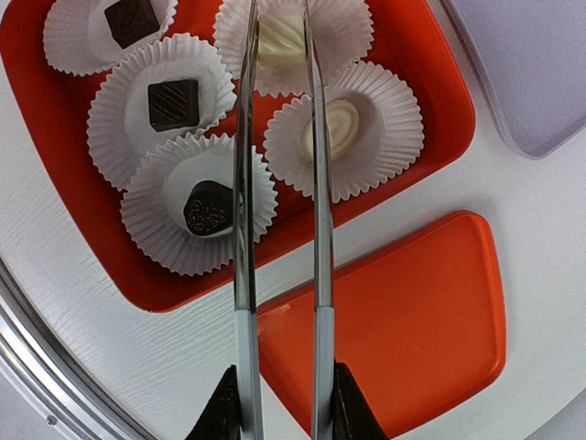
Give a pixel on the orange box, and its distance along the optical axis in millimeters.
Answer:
(438, 86), 136 millimeters

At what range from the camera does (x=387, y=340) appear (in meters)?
0.213

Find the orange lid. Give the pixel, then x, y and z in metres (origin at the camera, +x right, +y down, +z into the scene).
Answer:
[404,312], at (0.084, 0.065, 0.208)

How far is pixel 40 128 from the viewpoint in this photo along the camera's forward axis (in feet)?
0.375

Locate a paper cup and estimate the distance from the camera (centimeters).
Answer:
(343,32), 13.7 centimeters

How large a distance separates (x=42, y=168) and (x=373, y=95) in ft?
0.704

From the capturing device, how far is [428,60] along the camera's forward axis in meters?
0.130

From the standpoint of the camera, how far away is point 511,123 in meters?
0.176

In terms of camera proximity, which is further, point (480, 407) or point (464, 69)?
point (480, 407)

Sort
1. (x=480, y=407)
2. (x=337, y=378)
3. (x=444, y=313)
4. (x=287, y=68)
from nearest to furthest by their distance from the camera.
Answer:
(x=337, y=378) → (x=287, y=68) → (x=444, y=313) → (x=480, y=407)

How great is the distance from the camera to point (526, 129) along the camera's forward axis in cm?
17.7

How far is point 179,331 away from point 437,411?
0.245m

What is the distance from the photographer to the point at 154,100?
147 millimetres

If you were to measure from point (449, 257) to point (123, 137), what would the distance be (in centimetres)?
22.2

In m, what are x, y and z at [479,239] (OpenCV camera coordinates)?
(0.139, 0.014, 0.197)

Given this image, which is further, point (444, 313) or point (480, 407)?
point (480, 407)

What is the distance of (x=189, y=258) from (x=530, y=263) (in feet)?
0.860

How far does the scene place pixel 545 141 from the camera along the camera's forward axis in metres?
0.179

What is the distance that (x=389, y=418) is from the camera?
0.781ft

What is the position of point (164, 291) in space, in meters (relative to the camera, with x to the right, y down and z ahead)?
(-0.061, 0.035, 0.147)
